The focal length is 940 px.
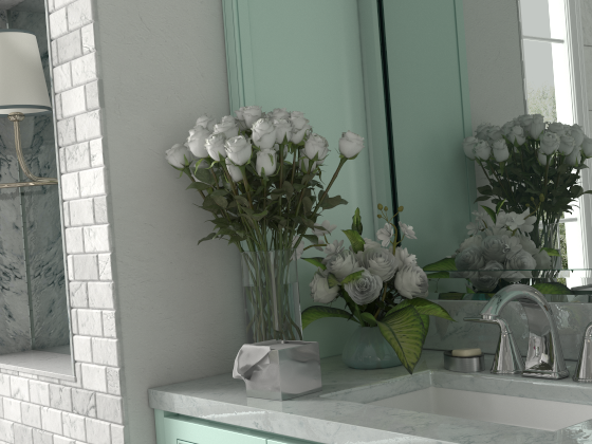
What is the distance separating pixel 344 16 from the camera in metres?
2.59

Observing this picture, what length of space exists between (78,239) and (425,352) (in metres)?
0.93

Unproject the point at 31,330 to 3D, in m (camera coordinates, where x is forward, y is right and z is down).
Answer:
(3.03, -0.84, 0.34)

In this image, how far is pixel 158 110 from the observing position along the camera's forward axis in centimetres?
228

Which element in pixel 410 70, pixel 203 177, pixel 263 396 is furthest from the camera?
pixel 410 70

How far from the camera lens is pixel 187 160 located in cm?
221

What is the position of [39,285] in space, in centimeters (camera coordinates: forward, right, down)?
(296, -80, 20)

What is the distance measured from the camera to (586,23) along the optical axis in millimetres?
2062

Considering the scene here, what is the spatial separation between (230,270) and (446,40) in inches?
31.8

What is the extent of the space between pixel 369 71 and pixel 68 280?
99cm

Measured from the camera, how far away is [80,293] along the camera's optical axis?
2320 millimetres

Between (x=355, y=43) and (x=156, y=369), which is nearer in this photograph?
(x=156, y=369)

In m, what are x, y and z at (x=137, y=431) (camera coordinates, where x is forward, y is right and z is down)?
(2.21, -0.37, 0.49)

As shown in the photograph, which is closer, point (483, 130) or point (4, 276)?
point (483, 130)

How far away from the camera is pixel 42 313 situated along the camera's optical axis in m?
2.96

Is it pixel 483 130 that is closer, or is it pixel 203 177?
pixel 203 177

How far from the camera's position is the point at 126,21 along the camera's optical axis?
2243 millimetres

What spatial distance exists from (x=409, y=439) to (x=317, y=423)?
0.78 feet

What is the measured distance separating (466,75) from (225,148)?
0.70 m

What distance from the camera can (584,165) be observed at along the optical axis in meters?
2.09

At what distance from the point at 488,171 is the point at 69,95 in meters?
1.05

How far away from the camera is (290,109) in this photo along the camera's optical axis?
8.07 feet

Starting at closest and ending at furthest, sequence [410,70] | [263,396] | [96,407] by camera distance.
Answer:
[263,396] → [96,407] → [410,70]
